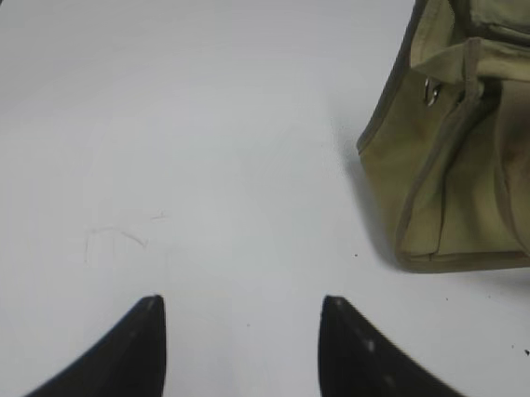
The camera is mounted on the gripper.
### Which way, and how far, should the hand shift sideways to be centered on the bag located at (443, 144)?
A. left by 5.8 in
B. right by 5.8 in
B.

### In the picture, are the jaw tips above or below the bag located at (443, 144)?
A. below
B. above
A.

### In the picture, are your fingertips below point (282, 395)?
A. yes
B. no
B.

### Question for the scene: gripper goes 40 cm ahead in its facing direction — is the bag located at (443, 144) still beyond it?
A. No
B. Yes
A.

